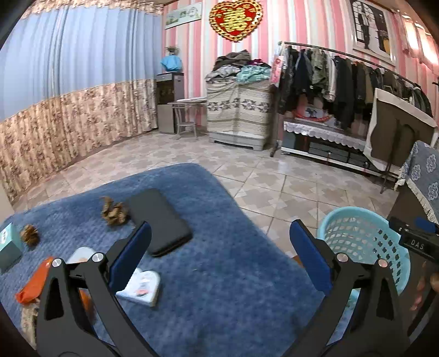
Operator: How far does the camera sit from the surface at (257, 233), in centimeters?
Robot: Roughly 27.1 centimeters
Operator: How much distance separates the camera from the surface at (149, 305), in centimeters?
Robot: Roughly 15.0 centimeters
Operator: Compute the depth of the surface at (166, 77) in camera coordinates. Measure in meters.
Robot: Roughly 2.302 meters
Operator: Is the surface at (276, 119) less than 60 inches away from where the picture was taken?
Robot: No
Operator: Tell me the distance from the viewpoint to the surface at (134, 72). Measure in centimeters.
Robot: Roughly 209.5 centimeters
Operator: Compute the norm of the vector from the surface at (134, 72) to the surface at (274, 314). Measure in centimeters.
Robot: Roughly 301.3 centimeters
